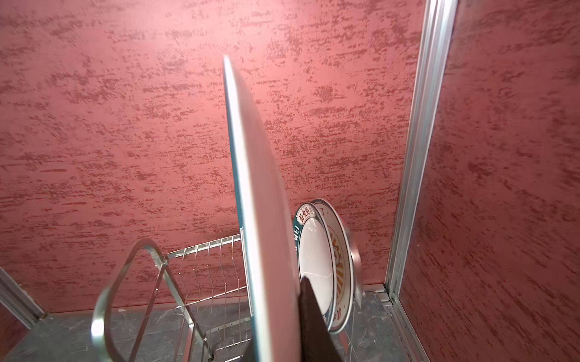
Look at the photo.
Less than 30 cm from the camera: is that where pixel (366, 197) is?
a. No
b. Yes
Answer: a. No
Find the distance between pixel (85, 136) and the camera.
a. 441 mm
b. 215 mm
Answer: a. 441 mm
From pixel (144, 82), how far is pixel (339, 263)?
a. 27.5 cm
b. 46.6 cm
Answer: b. 46.6 cm
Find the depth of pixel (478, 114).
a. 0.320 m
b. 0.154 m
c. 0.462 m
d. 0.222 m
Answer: a. 0.320 m
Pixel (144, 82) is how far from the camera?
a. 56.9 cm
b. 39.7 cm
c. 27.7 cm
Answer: b. 39.7 cm
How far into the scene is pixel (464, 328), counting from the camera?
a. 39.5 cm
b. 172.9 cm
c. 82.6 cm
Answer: a. 39.5 cm
